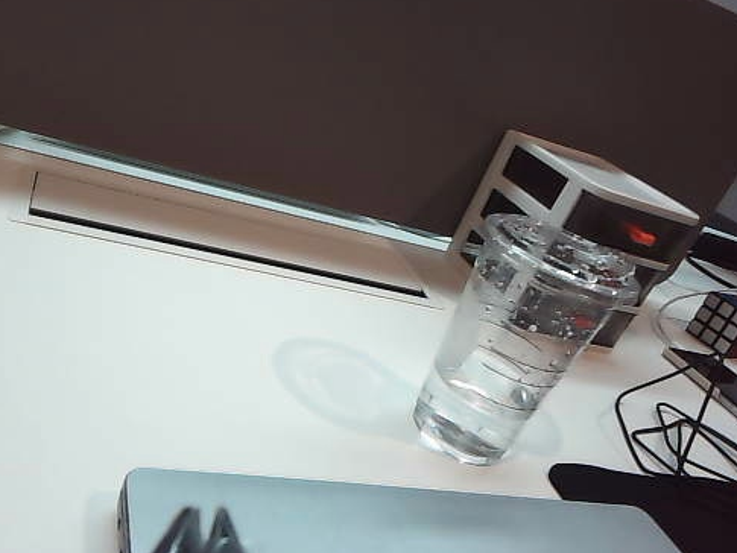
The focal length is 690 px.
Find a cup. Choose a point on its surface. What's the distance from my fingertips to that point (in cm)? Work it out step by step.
Where the fingertips would meet: pixel (205, 535), depth ≈ 9.5 cm
Cup: pixel (544, 286), depth ≈ 38.3 cm
Forward = object depth − fingertip depth = 38.3 − 9.5 = 28.8 cm
Right of the fingertips ≈ 16.0 cm
Down from the fingertips ≈ -2.3 cm
Total distance = √(forward² + right² + down²) = √(28.8² + 16.0² + (-2.3)²) = 33.0 cm
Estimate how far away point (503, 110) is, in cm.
72.1
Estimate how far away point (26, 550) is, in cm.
28.1
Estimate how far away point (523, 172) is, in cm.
69.4
